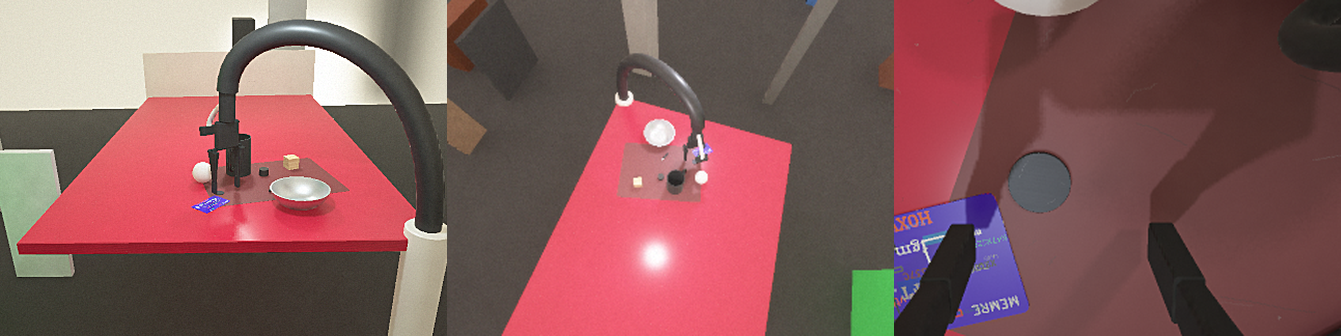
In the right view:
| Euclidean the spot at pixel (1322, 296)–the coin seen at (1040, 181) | 12.4 cm |
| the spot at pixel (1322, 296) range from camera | 18.0 cm |
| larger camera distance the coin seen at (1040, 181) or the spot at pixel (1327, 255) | the spot at pixel (1327, 255) |
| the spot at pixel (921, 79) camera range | 12.9 cm |
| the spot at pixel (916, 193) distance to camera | 14.3 cm |
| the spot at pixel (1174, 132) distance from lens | 14.9 cm |
